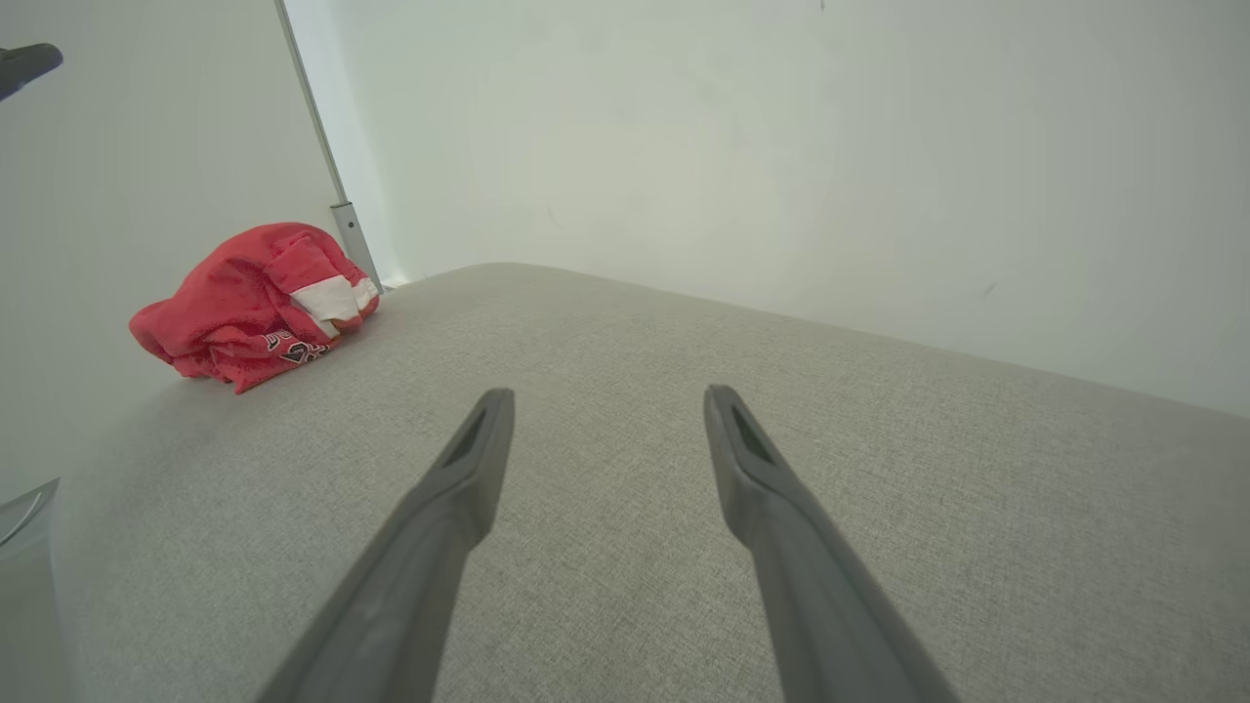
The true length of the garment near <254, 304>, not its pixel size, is 0.171m.
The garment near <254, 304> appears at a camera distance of 0.380m.
